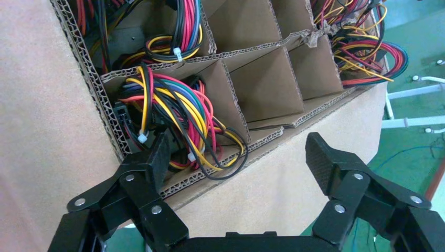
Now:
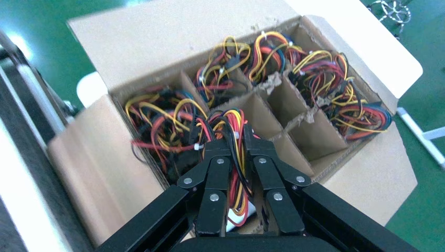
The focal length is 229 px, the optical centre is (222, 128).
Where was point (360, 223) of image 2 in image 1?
on the gripper
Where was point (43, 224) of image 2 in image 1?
out of view
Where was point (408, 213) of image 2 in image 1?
hidden
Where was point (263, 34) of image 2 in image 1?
out of view
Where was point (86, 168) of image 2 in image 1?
out of view
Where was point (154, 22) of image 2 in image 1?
out of view
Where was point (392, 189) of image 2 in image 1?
[362, 152]
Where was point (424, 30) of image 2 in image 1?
hidden
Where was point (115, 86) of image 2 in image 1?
out of view
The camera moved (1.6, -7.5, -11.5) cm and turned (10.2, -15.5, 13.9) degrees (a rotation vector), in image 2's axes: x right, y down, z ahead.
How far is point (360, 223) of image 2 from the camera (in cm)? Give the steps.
Match in image 1: it moves with the camera, so can't triangulate
Estimated depth ≈ 8.2 cm
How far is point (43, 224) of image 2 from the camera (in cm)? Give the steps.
Match in image 1: out of view, so can't triangulate
Estimated depth ≈ 22.3 cm
